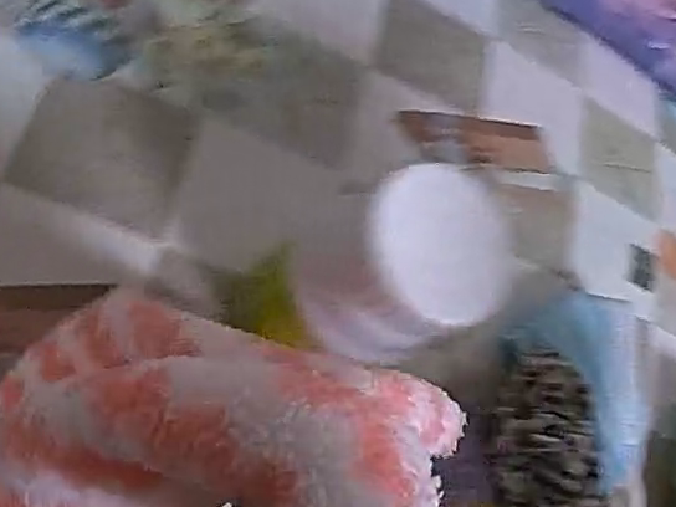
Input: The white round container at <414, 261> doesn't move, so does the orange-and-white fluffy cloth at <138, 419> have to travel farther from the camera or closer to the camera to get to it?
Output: farther
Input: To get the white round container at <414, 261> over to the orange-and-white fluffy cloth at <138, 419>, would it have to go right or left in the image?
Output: left
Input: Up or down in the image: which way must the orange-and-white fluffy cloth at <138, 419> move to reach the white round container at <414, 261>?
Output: up
